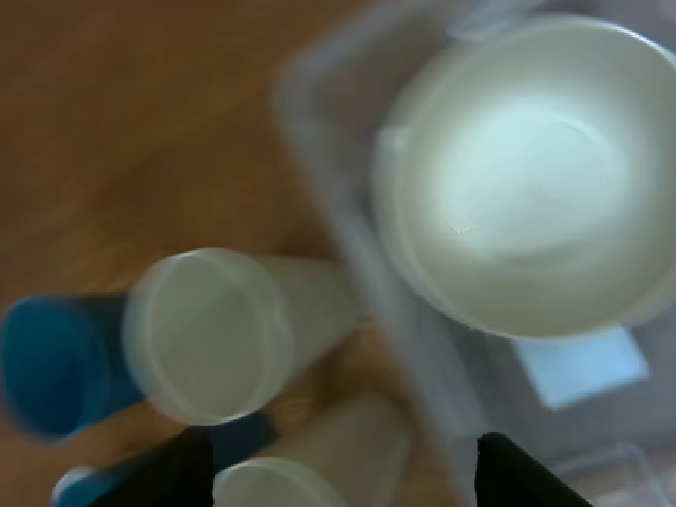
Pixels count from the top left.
1. my fingertips and the white bowl located at (554, 174), less than 100 millimetres apart?
1: Yes 2: No
2: No
